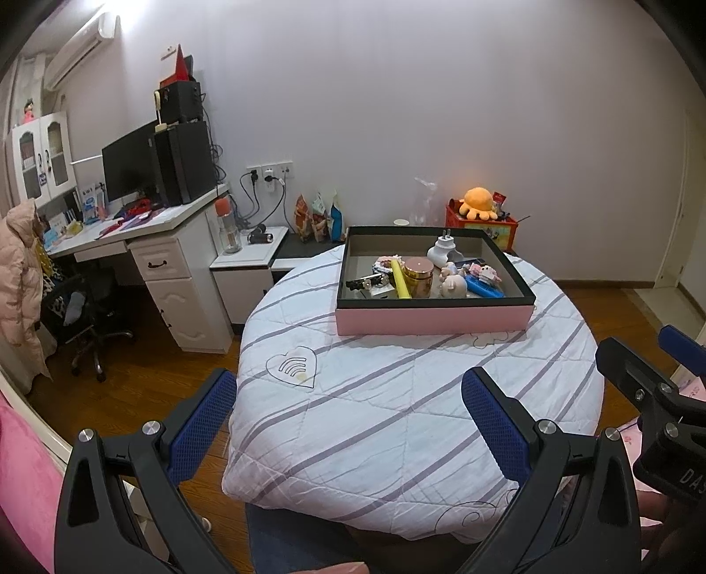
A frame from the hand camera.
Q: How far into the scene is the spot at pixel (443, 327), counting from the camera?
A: 34.9 centimetres
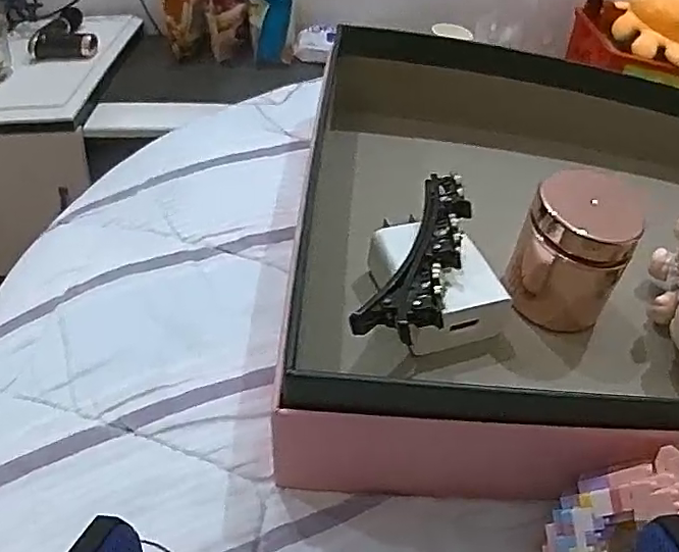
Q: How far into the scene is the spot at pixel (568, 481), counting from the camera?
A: 19.0 centimetres
